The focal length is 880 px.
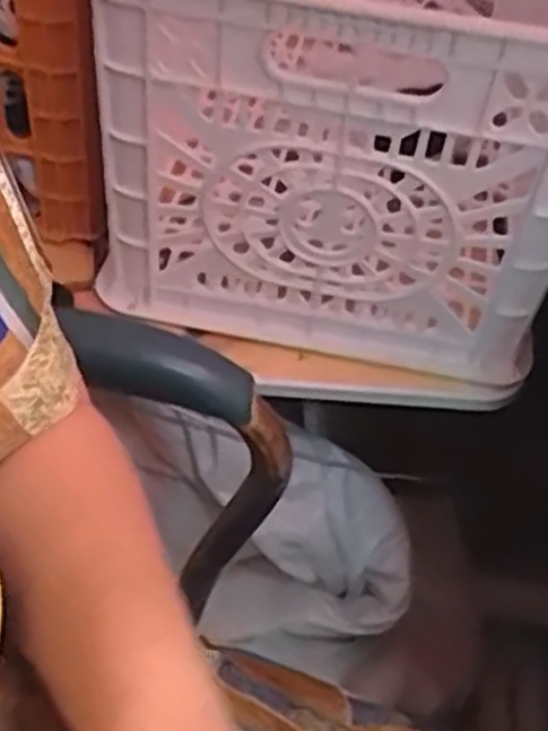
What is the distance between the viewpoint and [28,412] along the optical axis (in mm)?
333

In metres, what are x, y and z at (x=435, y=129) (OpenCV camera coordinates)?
(0.094, -0.138, 0.511)

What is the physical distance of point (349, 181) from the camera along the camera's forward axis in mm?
545

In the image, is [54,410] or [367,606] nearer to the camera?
[54,410]

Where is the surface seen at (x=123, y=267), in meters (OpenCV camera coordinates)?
(-0.111, -0.073, 0.646)

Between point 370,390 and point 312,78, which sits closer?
point 312,78

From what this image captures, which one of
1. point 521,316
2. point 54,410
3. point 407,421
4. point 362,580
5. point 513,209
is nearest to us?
point 54,410

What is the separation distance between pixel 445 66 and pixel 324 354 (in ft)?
0.817

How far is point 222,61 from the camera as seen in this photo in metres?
0.501

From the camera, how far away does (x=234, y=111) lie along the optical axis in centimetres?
51.1

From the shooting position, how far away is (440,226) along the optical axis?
1.852 feet

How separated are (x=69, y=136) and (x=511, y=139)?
0.319 meters

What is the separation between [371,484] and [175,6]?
0.457 metres

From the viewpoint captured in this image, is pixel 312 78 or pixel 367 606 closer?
pixel 312 78

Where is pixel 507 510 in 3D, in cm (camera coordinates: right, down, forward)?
(26.5, 16.3, 100.1)

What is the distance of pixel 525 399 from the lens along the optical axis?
928 mm

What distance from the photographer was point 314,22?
47.4cm

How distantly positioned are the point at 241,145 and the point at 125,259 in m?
0.147

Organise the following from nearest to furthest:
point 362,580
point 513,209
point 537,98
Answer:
1. point 537,98
2. point 513,209
3. point 362,580

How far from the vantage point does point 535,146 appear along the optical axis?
50.4cm

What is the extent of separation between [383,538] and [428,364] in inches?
8.21

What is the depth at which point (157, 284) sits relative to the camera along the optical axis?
654mm

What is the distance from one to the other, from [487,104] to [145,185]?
22.6 centimetres
